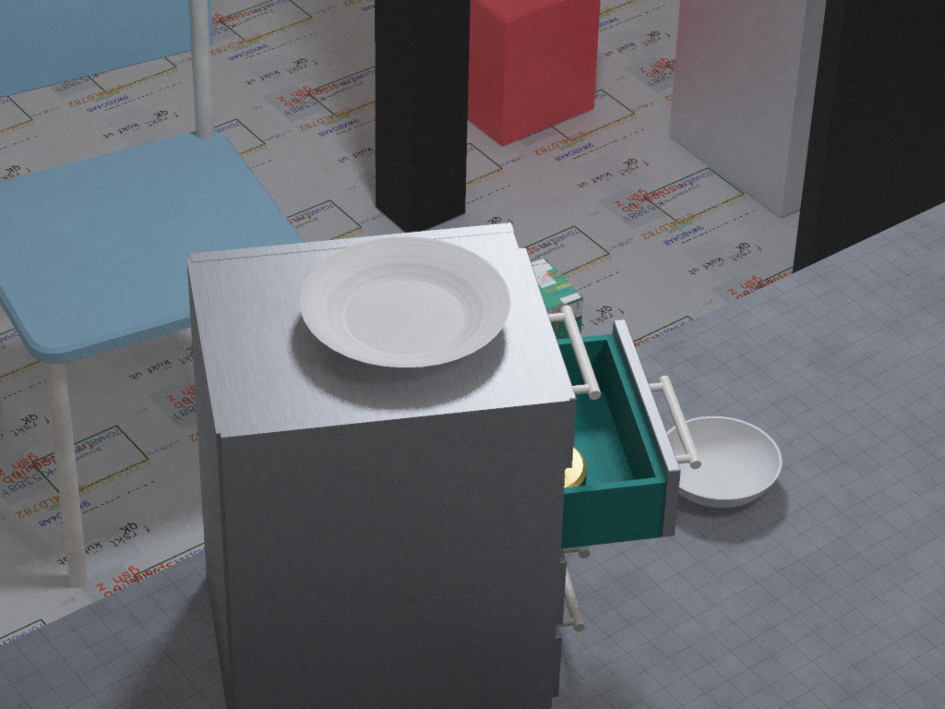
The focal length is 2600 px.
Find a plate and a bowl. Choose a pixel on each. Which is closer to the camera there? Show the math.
Plate: at (405, 302), depth ≈ 237.5 cm
Bowl: at (727, 462), depth ≈ 283.9 cm
Comparison: 237.5 < 283.9
Answer: plate
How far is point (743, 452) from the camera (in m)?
2.838
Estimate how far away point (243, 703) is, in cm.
244.5
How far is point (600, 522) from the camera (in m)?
2.411
